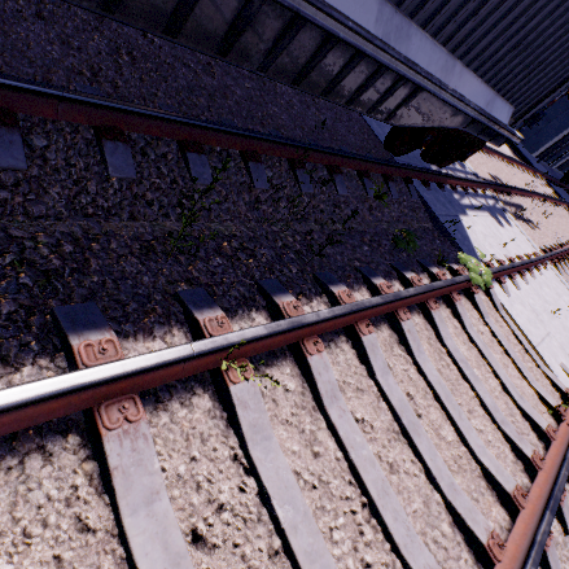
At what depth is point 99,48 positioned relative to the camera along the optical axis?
11.7 feet

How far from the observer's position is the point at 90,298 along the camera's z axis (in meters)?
2.26

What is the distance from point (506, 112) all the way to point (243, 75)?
4.31 metres

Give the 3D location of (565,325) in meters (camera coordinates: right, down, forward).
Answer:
(5.27, 0.76, 8.34)

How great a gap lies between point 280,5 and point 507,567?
418cm

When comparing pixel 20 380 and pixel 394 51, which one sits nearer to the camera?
pixel 20 380

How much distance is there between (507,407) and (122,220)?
14.9 feet

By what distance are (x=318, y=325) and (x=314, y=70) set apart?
7.65 feet

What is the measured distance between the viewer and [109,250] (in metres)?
2.57

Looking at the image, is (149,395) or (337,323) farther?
(337,323)

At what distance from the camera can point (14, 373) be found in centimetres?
180

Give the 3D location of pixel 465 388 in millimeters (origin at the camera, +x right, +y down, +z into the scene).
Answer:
(1857, 1066, 4505)

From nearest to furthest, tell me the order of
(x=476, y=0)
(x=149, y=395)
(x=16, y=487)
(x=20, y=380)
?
(x=16, y=487) < (x=20, y=380) < (x=149, y=395) < (x=476, y=0)

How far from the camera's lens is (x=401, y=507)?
285cm

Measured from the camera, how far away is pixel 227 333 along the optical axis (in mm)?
2344

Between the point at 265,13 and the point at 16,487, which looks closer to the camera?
the point at 16,487

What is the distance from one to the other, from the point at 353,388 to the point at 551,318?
6369 mm

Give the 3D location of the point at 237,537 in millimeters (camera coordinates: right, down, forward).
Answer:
(-243, 1258, 2098)

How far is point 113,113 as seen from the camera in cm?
298

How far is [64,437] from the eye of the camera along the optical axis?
70.9 inches

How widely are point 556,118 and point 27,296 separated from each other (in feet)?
106

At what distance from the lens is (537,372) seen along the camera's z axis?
610cm

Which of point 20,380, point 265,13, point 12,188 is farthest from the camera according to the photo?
point 265,13
